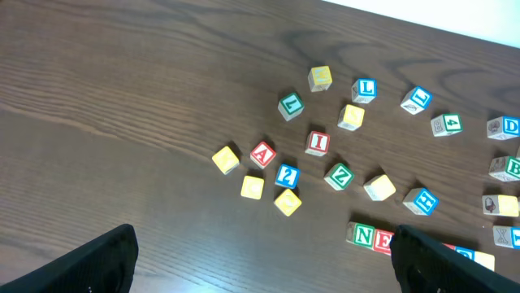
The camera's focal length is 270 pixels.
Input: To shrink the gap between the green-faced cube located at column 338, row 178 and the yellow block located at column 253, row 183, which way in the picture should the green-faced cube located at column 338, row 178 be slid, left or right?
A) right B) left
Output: B) left
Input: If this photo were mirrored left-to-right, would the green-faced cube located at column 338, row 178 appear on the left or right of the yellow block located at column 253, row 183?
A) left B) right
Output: A) left
